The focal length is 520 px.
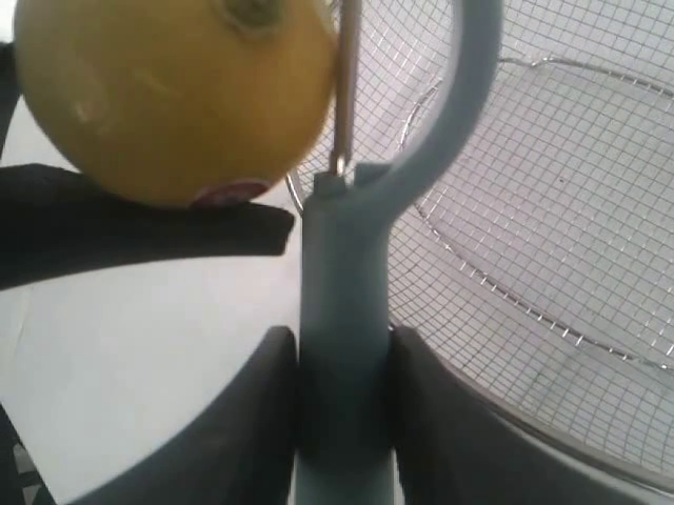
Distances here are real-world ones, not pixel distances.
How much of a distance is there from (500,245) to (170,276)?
0.22 meters

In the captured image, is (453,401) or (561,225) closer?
(453,401)

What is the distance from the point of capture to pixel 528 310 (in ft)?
0.86

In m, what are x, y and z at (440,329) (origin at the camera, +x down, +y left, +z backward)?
(0.054, -0.056, -0.279)

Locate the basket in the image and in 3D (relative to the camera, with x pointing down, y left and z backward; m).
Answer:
[527,210], at (-0.010, -0.101, -0.276)

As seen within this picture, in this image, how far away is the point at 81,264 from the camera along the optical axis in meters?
0.10

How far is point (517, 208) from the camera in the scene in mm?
278

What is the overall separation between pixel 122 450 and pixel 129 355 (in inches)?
2.36

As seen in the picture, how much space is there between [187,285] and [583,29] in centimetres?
28.3

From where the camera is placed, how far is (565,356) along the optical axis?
251 mm

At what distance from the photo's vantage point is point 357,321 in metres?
0.10

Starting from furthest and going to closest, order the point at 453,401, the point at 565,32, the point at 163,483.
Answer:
the point at 565,32
the point at 453,401
the point at 163,483

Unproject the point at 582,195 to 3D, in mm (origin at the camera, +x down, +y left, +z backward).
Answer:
(-17, -126, -267)

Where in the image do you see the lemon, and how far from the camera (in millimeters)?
(173,89), 76 millimeters

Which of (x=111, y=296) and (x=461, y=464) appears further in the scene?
(x=111, y=296)

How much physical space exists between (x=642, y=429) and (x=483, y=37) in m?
0.22

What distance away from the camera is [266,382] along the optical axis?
9.1 centimetres

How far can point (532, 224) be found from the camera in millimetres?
273

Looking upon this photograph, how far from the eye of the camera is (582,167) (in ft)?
0.89
